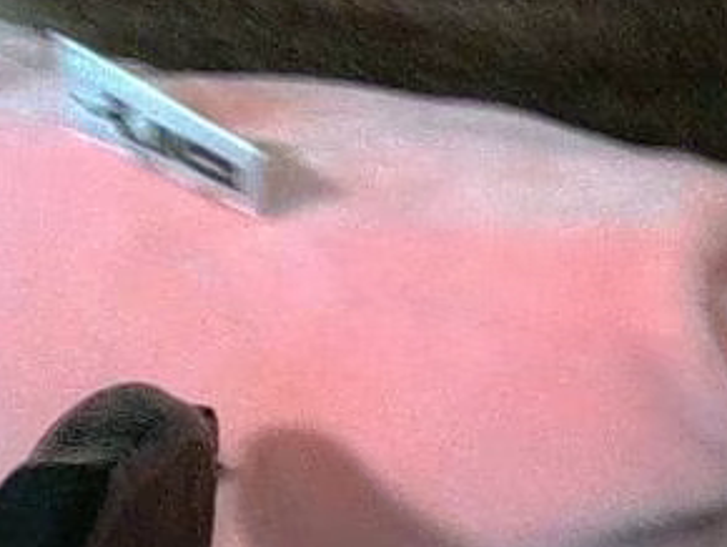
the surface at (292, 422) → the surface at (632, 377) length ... 41 mm
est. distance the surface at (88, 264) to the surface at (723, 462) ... 85 mm
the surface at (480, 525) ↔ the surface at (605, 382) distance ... 22 mm
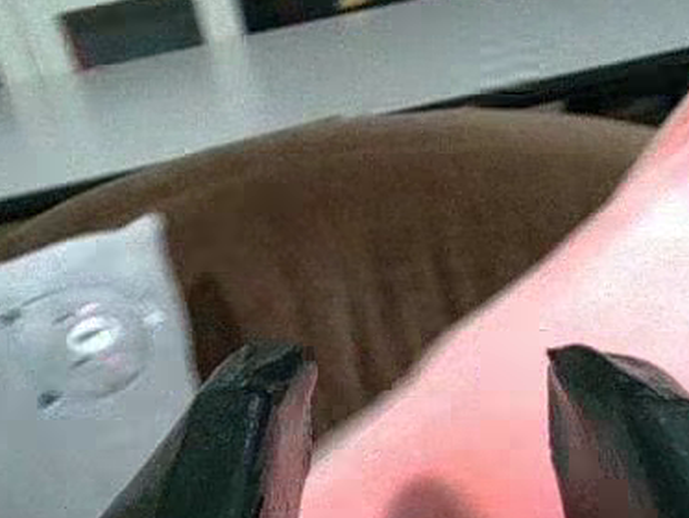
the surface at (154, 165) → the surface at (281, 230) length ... 148 mm
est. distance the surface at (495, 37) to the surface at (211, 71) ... 376 mm
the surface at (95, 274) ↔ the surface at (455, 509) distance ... 409 mm
